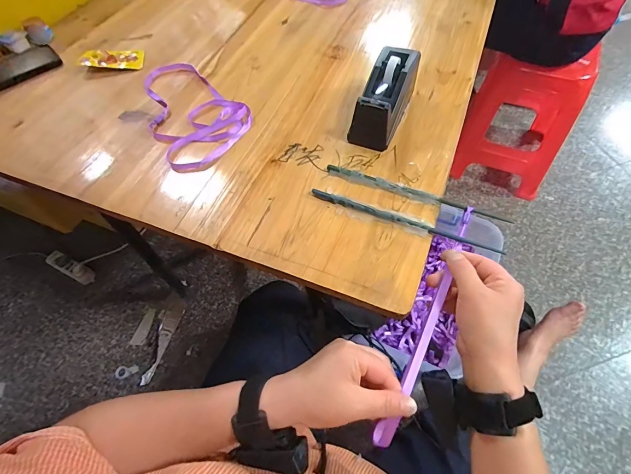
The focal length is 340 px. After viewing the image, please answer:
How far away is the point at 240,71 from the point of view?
1.993ft

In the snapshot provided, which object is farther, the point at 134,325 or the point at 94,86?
the point at 134,325

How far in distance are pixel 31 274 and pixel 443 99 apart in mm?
1565

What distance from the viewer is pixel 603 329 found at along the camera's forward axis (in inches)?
41.91

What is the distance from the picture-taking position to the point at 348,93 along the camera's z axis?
1.835 ft

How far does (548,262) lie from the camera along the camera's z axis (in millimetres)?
1199

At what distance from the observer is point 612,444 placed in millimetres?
904

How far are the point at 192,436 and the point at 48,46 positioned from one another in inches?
30.76

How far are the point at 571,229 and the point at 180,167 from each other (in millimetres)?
1381

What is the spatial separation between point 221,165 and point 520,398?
438 mm

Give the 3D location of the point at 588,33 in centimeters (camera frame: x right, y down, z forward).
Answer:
(70.8, -52.9, 89.1)

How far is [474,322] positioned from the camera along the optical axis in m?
0.34

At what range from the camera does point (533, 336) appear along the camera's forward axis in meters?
0.95

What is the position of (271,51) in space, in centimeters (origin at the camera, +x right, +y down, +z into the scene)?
(-8.1, -34.3, 63.4)

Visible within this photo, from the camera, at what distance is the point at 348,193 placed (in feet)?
1.47

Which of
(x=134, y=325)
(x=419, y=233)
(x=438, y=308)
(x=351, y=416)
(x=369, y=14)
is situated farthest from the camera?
(x=134, y=325)

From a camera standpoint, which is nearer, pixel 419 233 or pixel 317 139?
pixel 419 233

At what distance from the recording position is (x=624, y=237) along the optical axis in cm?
123.7

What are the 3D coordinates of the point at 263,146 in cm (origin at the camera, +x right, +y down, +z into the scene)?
(-7.6, -13.2, 50.2)

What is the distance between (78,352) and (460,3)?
1415mm

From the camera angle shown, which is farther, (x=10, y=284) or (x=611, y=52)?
(x=611, y=52)

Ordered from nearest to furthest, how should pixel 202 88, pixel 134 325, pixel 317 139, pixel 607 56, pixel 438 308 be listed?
pixel 438 308
pixel 317 139
pixel 202 88
pixel 134 325
pixel 607 56

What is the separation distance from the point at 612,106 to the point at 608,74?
22.2 centimetres
